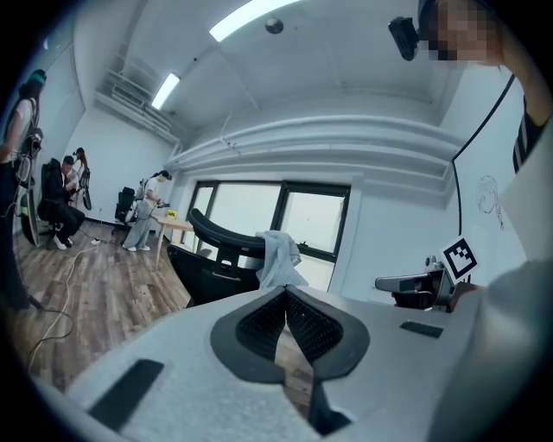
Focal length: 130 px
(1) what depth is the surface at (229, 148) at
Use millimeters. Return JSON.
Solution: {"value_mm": 1624}
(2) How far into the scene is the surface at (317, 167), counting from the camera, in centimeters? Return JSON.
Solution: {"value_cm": 141.4}
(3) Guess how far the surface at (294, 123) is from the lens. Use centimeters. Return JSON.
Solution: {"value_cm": 101.4}
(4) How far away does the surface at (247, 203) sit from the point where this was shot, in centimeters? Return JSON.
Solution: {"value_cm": 217.2}
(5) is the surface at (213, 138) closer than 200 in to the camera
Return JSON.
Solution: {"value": true}
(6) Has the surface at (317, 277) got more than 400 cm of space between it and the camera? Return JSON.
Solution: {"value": false}
